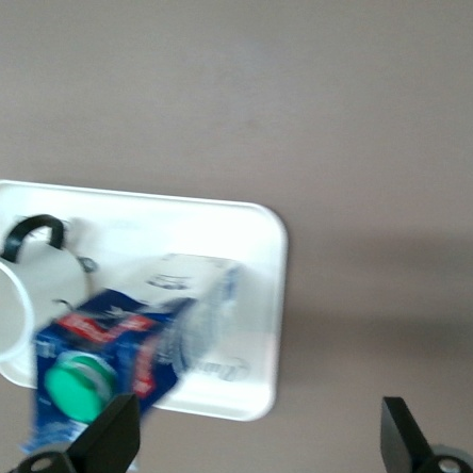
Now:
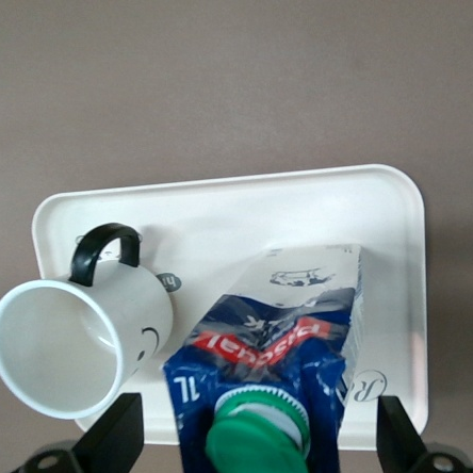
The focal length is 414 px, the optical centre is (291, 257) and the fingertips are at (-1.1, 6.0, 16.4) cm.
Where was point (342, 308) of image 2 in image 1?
[170, 312]
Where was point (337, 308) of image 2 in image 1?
[166, 312]
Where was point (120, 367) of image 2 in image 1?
[30, 327]
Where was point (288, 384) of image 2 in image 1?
[106, 356]
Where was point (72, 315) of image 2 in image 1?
out of view
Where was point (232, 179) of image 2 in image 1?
[145, 195]
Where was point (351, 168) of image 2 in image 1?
[236, 203]
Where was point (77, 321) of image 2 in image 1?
[1, 287]
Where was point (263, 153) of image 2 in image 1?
[174, 178]
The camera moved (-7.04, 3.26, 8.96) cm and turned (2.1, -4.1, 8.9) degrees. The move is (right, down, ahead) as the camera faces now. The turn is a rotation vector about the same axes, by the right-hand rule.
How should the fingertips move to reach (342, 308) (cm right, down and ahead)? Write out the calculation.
In image 1: (170, 312)
Lens distortion: small
With the camera's turn undone = (170, 312) rotated by (-2.1, 4.1, -8.9) degrees = (212, 342)
Disparity in x = 212 - 342 = -130 px
Pixels from centre = 212 - 291 = -79 px
Depth = (focal length × move right - pixels from centre × move ahead) / disparity = (414 × (-7.04) - (-79) × 8.96) / (-130) = (-2914.56 - (-707.84)) / (-130) = -2206.72 / (-130) = 17.0 cm
Right of the camera = (x - centre x) × depth / focal length = (342 - 291) × 17.0 / 414 = 2.1 cm
Down from the camera = (y - centre y) × depth / focal length = (308 - 257) × 17.0 / 414 = 2.1 cm
Offset = (right, down, depth) - fingertips = (2.1, 2.1, 17.0) - (-1.1, 6.0, 16.4) = (3.2, -3.9, 0.6) cm
Between the fingers? no
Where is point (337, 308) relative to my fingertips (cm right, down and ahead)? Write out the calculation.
In image 1: (166, 312)
Lens distortion: small
With the camera's turn undone = (166, 312) rotated by (-2.1, 4.1, -8.9) degrees = (208, 343)
Disparity in x = 208 - 337 = -129 px
Pixels from centre = 208 - 291 = -83 px
Depth = (focal length × move right - pixels from centre × move ahead) / disparity = (414 × (-7.04) - (-83) × 8.96) / (-129) = (-2914.56 - (-743.68)) / (-129) = -2170.88 / (-129) = 16.8 cm
Right of the camera = (x - centre x) × depth / focal length = (337 - 291) × 16.8 / 414 = 1.9 cm
Down from the camera = (y - centre y) × depth / focal length = (308 - 257) × 16.8 / 414 = 2.1 cm
Offset = (right, down, depth) - fingertips = (1.9, 2.1, 16.8) - (-1.1, 6.0, 16.4) = (3.0, -3.9, 0.4) cm
Between the fingers? no
